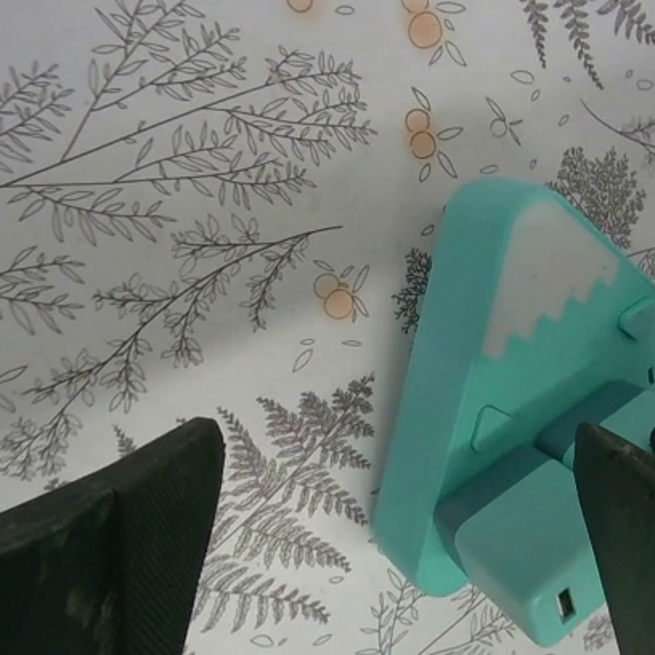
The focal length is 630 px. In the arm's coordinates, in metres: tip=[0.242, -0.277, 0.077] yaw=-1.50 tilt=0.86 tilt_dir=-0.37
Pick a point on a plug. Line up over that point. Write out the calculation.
Plug: at (525, 562)
Going straight down, the gripper lands at: (307, 391)
Offset right in the picture ~ 0.036 m
Offset up in the picture ~ -0.038 m
Picture right, in the arm's axes = (cos(yaw), sin(yaw)) = (cos(-1.50), sin(-1.50)) = (0.071, -0.997)
Picture up, in the arm's axes = (-sin(yaw), cos(yaw)) = (0.997, 0.071)
Move = offset right * picture right + offset up * picture up = 0.036 * (0.071, -0.997) + (-0.038) * (0.997, 0.071) = (-0.035, -0.039) m
New position = tip + move = (0.242, -0.277) + (-0.035, -0.039) = (0.207, -0.316) m
Length of the move = sqrt((-0.035)**2 + (-0.039)**2) = 0.052 m
Lined up before the move (within 0.02 m)? 0.052 >= 0.02, so no
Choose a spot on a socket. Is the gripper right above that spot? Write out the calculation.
Socket: at (525, 337)
Going straight down, the gripper lands at: (307, 391)
Offset right in the picture ~ 0.054 m
Offset up in the picture ~ 0.019 m
Picture right, in the arm's axes = (cos(yaw), sin(yaw)) = (cos(-1.50), sin(-1.50)) = (0.071, -0.997)
Picture up, in the arm's axes = (-sin(yaw), cos(yaw)) = (0.997, 0.071)
Move = offset right * picture right + offset up * picture up = 0.054 * (0.071, -0.997) + 0.019 * (0.997, 0.071) = (0.023, -0.052) m
New position = tip + move = (0.242, -0.277) + (0.023, -0.052) = (0.265, -0.329) m
Length of the move = sqrt(0.023**2 + (-0.052)**2) = 0.057 m
Lined up (within 0.02 m)? 0.057 >= 0.02, so no
